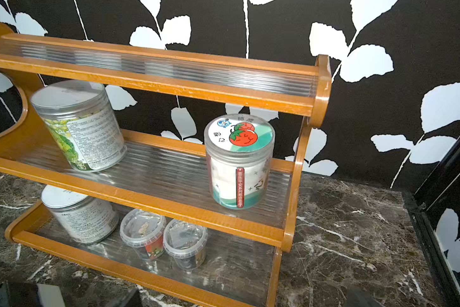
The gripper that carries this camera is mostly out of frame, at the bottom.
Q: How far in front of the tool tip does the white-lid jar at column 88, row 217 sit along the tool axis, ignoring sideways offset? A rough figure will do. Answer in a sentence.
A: Projected onto the approach axis, the distance from the fingertips to the white-lid jar at column 88, row 217 comes to 23 centimetres.
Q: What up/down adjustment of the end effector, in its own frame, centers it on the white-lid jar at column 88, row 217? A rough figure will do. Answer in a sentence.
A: The up/down move of the end effector in its own frame that lines it up with the white-lid jar at column 88, row 217 is 12 centimetres down.
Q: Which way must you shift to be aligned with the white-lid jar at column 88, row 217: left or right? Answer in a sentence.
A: Aligning the TCP with the white-lid jar at column 88, row 217 requires a shift to the left.
